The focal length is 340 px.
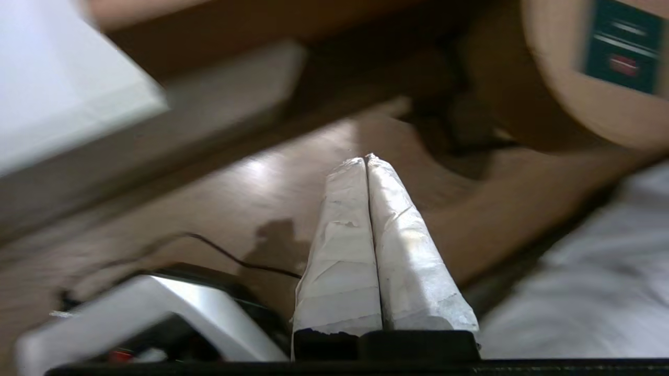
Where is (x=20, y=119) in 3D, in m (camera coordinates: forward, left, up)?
(0.314, 0.296, 0.065)

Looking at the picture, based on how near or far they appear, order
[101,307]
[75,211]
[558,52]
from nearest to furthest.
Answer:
1. [558,52]
2. [101,307]
3. [75,211]

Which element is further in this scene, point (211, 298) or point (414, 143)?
point (414, 143)

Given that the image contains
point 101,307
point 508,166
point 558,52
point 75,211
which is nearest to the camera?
point 558,52

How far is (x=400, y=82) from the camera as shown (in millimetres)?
1053

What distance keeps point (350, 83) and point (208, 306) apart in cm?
71.4

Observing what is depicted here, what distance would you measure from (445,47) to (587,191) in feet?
2.560

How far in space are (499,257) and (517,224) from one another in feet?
0.439

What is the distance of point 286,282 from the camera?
0.993m

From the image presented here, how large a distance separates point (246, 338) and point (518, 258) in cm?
95.0

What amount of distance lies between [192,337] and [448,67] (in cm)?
104.3

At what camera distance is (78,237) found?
85.2 cm

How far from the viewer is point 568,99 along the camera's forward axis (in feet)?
1.623

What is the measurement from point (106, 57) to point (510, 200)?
47.34 inches

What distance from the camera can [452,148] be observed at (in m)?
1.115

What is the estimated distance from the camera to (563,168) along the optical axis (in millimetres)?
1226

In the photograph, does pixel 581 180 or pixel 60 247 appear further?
pixel 581 180

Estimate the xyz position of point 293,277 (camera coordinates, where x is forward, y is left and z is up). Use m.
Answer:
(0.997, 0.126, -0.261)

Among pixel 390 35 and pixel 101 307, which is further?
pixel 390 35

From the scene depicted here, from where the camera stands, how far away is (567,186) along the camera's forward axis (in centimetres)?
123.5

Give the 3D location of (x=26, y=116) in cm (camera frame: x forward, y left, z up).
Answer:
(31.5, 29.1, 6.9)

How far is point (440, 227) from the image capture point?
111.5 centimetres

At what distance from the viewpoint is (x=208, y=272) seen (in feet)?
3.053
